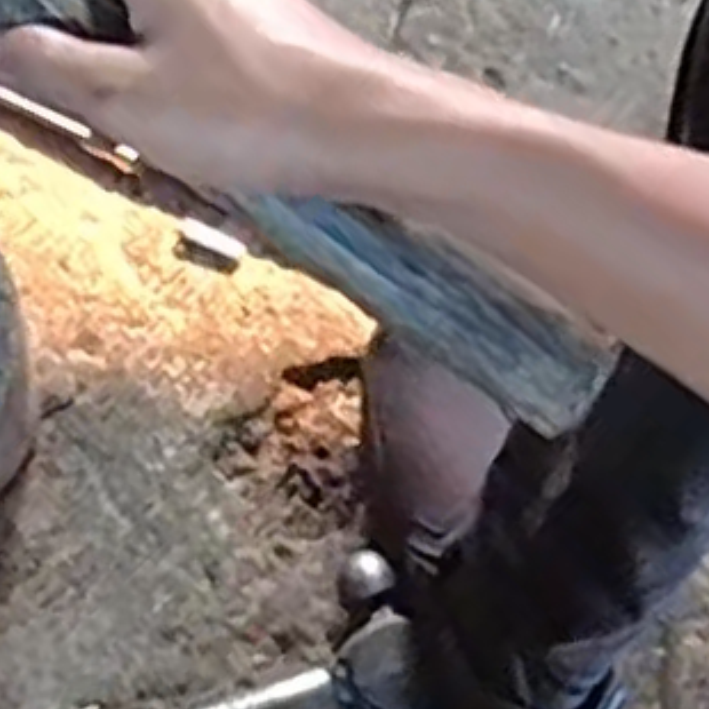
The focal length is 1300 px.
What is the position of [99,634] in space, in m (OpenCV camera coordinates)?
(-0.145, 0.159, 0.742)

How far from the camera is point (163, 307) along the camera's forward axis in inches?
32.32

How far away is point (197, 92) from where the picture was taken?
1.149 feet

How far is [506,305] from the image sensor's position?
0.408 metres

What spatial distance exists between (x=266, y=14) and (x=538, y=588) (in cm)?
37.1

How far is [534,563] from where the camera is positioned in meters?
0.642

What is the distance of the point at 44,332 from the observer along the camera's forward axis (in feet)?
2.627

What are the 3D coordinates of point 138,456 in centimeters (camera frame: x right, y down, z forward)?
(-13.0, 6.1, 78.1)

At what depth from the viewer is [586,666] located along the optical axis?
0.656 meters

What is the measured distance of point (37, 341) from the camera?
0.797m

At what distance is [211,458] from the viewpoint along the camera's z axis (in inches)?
31.08

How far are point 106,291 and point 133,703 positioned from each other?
25.3cm

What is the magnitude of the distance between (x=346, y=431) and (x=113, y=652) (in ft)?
0.637

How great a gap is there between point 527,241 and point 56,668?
18.99 inches

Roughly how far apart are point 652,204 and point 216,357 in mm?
500

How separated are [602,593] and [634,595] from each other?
0.024 meters

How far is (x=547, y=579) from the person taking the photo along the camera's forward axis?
0.642 m

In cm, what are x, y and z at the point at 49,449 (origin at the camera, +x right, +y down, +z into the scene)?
(-18.4, 5.7, 77.5)
